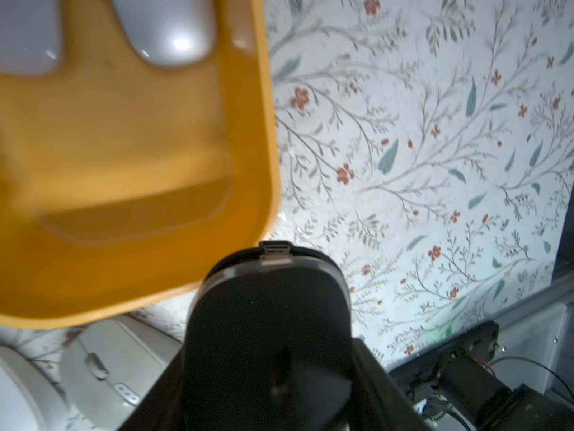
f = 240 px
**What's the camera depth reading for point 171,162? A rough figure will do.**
about 16 centimeters

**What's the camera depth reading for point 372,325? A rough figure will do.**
about 29 centimeters

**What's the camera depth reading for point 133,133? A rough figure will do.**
about 15 centimeters

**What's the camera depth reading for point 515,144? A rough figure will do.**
about 30 centimeters

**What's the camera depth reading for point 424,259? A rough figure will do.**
about 30 centimeters

